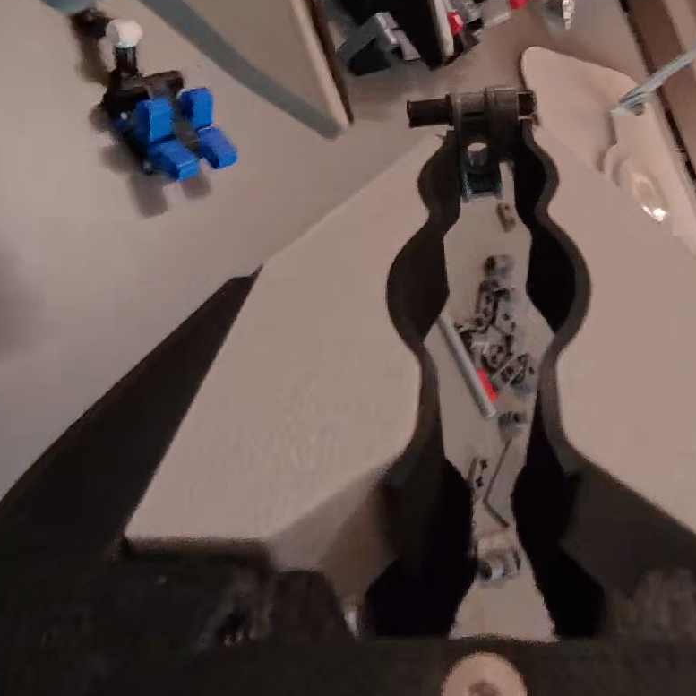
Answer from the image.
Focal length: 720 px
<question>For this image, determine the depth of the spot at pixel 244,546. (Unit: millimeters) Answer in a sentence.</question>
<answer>That's 71 millimeters.</answer>
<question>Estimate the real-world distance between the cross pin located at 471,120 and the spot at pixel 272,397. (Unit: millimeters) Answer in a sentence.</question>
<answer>I get 70 millimeters.</answer>
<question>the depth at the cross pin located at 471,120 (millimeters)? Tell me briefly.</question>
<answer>Estimated at 125 millimeters.</answer>
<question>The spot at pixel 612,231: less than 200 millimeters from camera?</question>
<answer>yes</answer>
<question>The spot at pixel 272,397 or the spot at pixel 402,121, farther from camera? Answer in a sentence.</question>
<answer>I think the spot at pixel 402,121.</answer>
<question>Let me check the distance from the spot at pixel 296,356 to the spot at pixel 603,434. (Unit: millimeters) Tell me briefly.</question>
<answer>Best guess: 35 millimeters.</answer>
